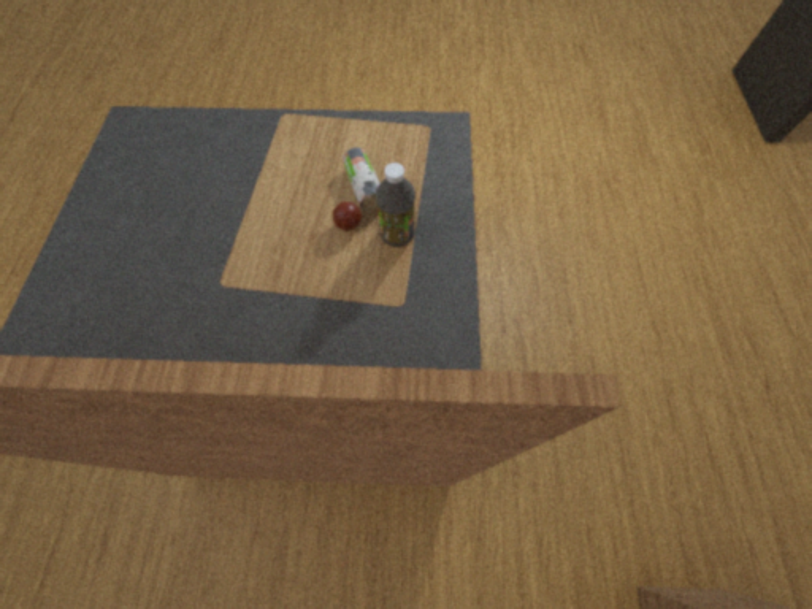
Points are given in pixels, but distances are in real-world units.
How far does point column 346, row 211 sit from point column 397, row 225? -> about 106 millimeters
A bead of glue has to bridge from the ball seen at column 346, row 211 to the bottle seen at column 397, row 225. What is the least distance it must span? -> about 37 millimeters
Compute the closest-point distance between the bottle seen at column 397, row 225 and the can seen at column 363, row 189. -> about 31 millimeters
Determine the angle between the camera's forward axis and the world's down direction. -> about 26°
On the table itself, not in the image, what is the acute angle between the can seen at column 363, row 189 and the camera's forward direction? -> about 19°
